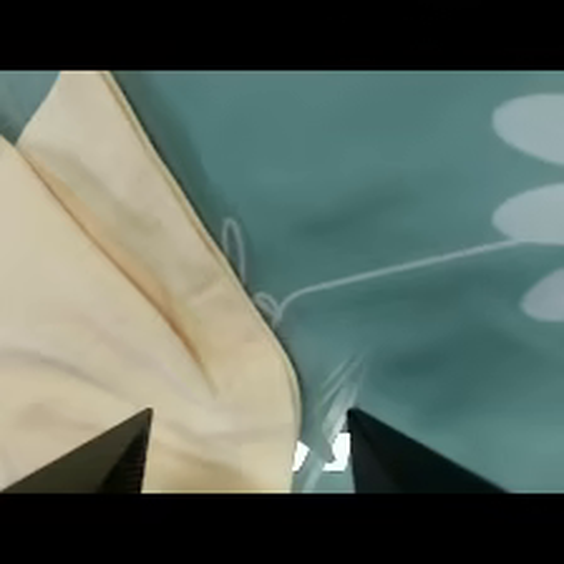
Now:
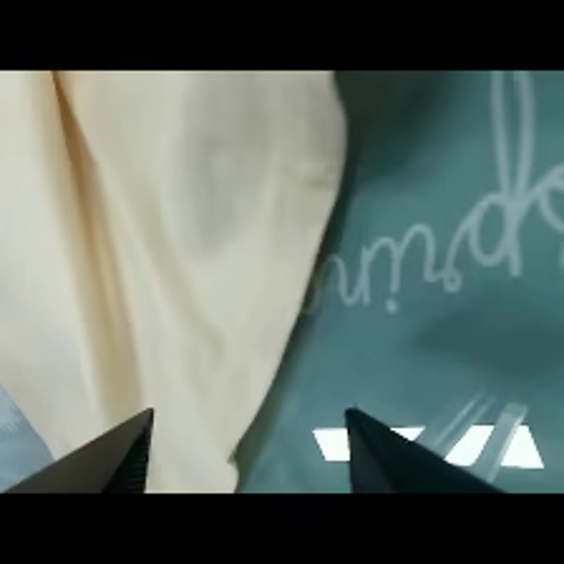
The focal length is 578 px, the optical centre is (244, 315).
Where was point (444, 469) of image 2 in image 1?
on the gripper
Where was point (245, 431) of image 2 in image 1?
hidden
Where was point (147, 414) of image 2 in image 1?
on the gripper
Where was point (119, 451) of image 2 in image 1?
on the gripper
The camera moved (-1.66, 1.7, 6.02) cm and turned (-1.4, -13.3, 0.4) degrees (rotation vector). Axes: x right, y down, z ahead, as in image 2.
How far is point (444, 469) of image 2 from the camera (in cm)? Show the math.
Same point in image 1: it moves with the camera, so can't triangulate
Depth by eye ≈ 14.4 cm
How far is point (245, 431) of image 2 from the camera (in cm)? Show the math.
Same point in image 1: hidden, so can't triangulate
Depth by eye ≈ 23.8 cm
